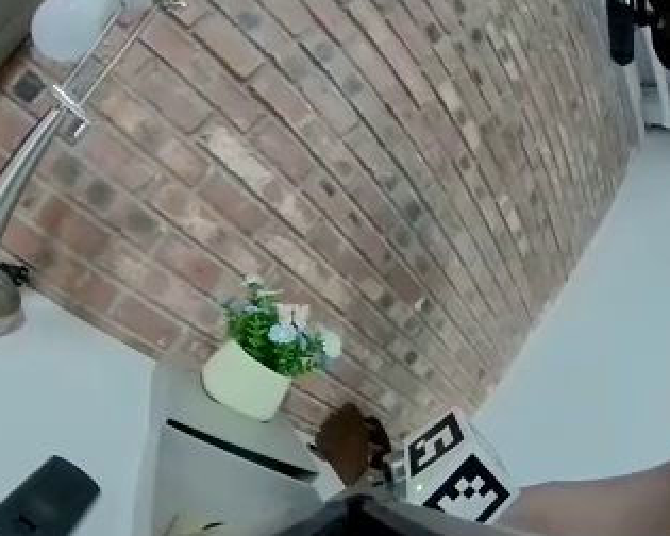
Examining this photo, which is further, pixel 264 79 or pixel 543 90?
pixel 543 90

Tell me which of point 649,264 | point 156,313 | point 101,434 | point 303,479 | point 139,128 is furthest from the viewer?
point 649,264

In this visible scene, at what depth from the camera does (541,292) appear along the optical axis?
0.983 meters

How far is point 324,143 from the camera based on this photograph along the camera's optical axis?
1.868ft

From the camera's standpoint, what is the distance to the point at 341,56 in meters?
0.550

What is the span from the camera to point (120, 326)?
465 millimetres

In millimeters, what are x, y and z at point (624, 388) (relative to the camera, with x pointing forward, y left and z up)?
(705, -869, -310)

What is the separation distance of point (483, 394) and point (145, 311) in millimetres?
1008

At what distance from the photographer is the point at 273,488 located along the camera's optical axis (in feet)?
1.123

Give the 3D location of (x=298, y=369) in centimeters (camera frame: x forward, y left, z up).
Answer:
(46.7, 5.6, -15.1)

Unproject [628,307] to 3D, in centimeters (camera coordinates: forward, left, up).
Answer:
(84.7, -98.3, -7.6)

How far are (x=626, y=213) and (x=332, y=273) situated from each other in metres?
1.290

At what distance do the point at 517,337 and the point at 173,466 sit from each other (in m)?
1.058

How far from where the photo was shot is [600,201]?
107.4 cm

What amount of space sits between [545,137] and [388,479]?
1009 mm

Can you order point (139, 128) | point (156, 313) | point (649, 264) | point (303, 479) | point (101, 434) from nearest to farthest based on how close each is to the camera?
point (101, 434)
point (303, 479)
point (139, 128)
point (156, 313)
point (649, 264)

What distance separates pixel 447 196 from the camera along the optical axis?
714 millimetres

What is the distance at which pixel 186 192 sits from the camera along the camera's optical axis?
19.13 inches

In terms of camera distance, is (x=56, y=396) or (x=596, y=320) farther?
(x=596, y=320)

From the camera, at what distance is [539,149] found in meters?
0.835

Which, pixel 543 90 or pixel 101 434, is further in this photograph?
pixel 543 90

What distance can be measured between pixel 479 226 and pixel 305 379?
56.3 centimetres

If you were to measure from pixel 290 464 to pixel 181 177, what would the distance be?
450 mm
